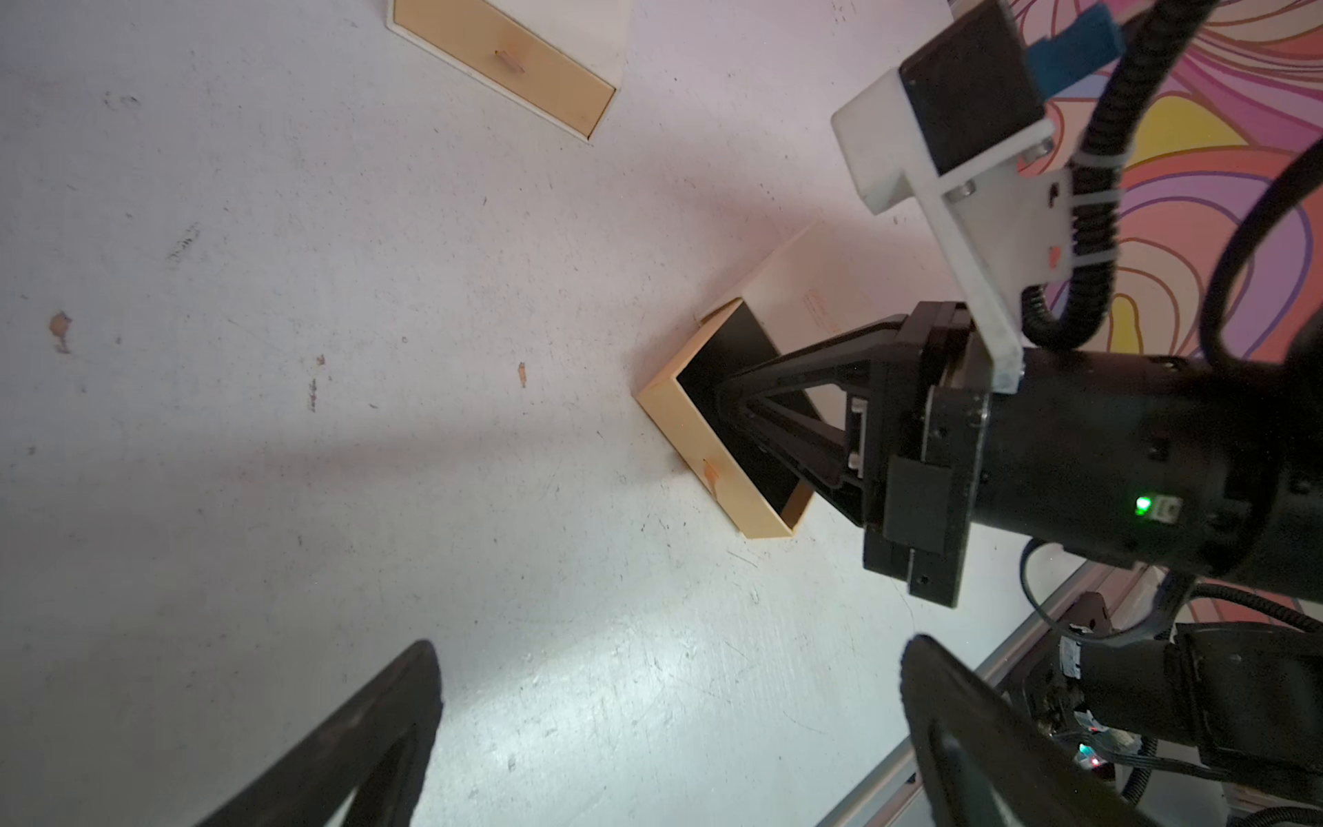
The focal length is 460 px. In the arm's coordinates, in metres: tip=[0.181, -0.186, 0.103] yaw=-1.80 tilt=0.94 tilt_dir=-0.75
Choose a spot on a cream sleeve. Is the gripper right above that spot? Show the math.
Cream sleeve: at (810, 286)
Spot straight below the gripper: (523, 624)
Offset right in the picture ≈ 0.130 m
Offset up in the picture ≈ 0.153 m
Picture right, in the arm's axes = (cos(yaw), sin(yaw)) = (cos(-1.80), sin(-1.80)) = (-0.227, -0.974)
Picture up, in the arm's axes = (-sin(yaw), cos(yaw)) = (0.974, -0.227)
Move = offset right × picture right + offset up × picture up = 0.130 × (-0.227, -0.974) + 0.153 × (0.974, -0.227) = (0.120, -0.161) m
Target = tip + move = (0.181, -0.186) + (0.120, -0.161) = (0.301, -0.347) m
Length of the move = √(0.120² + (-0.161)²) = 0.201 m
Lined up (within 0.02 m)? 0.201 ≥ 0.02, so no
